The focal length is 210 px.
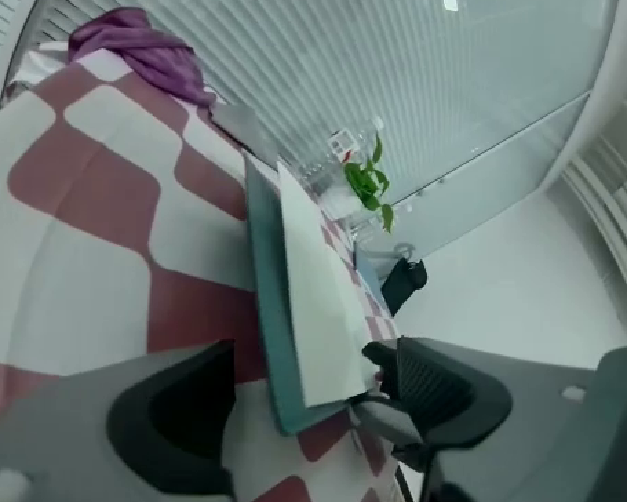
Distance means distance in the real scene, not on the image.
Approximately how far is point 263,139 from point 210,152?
0.659 ft

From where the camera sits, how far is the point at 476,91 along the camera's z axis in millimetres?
429

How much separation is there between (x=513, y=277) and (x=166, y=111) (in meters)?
2.324

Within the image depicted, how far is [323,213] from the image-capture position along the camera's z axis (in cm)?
52.9

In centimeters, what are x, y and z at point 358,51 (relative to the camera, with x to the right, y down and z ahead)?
(8.9, -40.6, 31.7)

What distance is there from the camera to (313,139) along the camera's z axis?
0.488 metres

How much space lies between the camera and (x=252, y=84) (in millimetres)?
331

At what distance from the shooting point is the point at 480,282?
1537mm

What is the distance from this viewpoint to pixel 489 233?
1549mm

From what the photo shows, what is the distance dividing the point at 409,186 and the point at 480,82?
450 mm

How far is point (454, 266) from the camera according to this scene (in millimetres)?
1659

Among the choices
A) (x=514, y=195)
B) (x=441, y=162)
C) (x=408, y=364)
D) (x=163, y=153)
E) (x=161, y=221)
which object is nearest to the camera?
(x=408, y=364)

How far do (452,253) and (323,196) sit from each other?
5.558 feet

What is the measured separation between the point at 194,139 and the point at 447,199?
112.2 centimetres

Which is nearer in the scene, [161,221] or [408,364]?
[408,364]

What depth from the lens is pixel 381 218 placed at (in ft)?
2.238

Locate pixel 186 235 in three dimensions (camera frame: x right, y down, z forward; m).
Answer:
(-0.088, -0.010, 0.132)

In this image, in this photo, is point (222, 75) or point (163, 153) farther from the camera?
point (222, 75)

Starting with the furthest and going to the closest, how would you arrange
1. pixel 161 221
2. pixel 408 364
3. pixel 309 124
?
pixel 309 124, pixel 161 221, pixel 408 364

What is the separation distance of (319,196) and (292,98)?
258 millimetres

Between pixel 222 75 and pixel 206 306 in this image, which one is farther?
pixel 222 75

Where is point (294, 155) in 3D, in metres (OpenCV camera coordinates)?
(-0.051, -0.248, 0.508)

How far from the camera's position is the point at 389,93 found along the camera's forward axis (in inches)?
16.27
